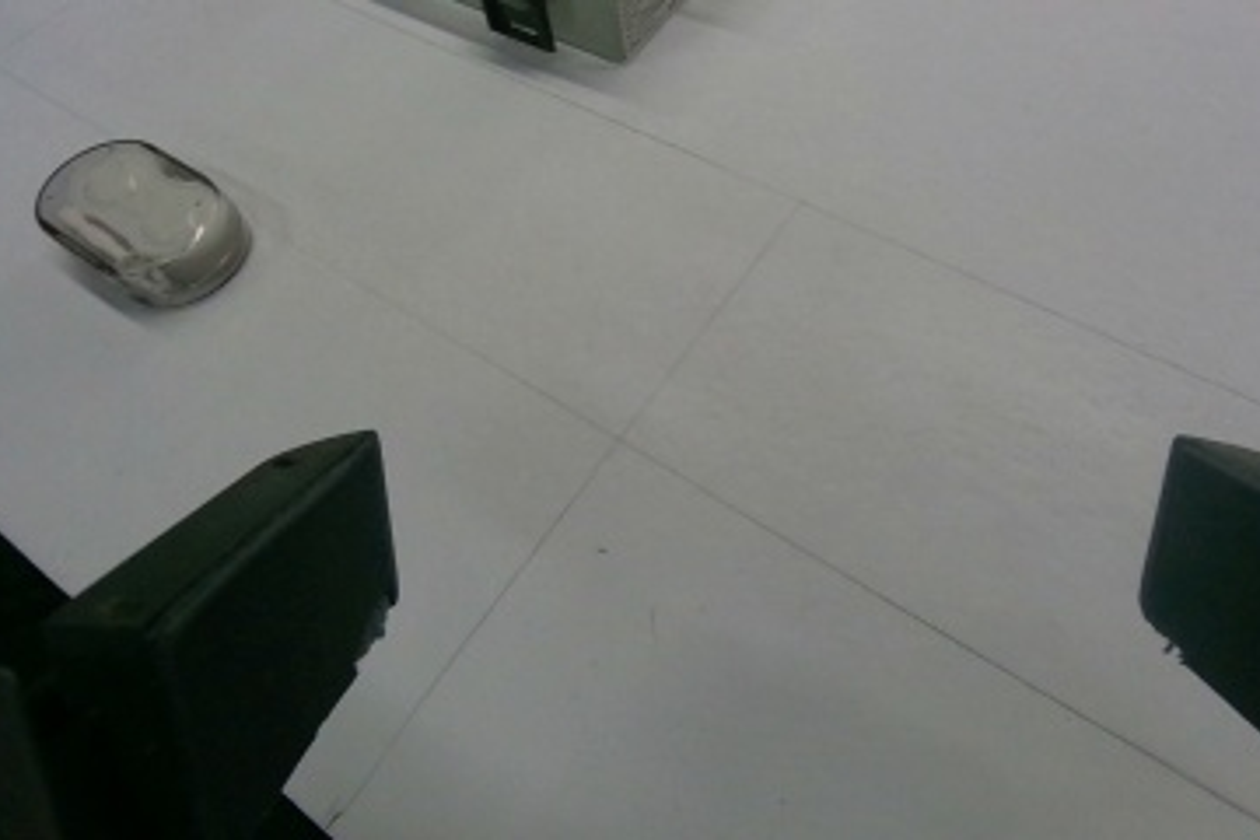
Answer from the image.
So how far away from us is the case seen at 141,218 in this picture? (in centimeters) 22
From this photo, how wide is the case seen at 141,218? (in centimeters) 4
